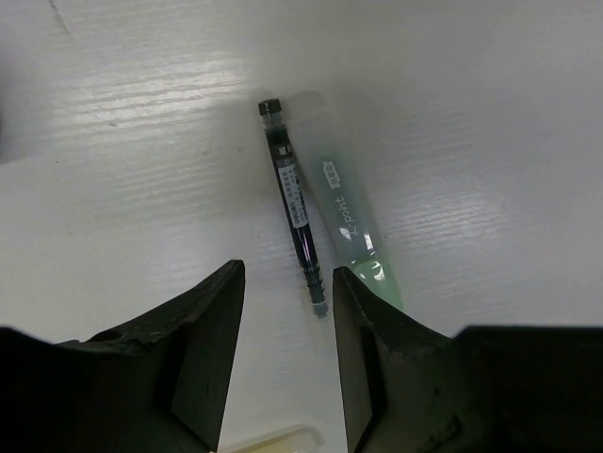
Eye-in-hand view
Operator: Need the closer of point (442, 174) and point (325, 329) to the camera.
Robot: point (442, 174)
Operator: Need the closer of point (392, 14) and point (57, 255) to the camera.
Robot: point (392, 14)
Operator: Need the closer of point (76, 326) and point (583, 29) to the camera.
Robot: point (583, 29)
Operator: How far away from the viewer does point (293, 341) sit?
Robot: 8.4 in
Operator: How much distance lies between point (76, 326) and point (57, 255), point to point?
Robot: 1.7 in
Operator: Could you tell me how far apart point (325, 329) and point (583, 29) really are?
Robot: 7.3 in
